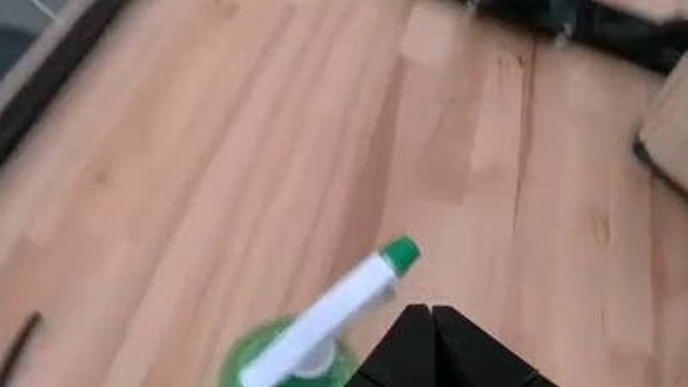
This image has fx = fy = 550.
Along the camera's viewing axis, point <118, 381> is 34 cm out.
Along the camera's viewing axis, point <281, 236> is 42 cm out.
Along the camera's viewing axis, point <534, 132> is 53 cm out.
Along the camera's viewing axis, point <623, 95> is 59 cm out.
